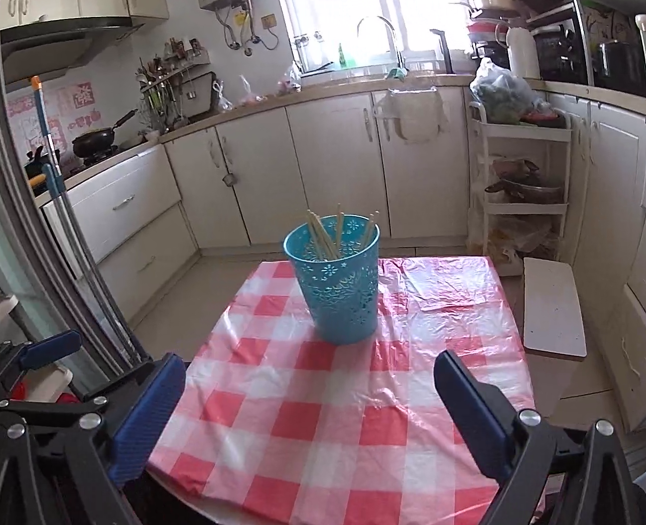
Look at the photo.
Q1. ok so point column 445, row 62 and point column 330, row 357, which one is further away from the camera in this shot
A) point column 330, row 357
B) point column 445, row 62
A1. B

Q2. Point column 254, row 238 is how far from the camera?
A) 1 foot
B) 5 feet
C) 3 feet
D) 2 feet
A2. B

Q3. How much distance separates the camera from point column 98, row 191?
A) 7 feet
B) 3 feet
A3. B

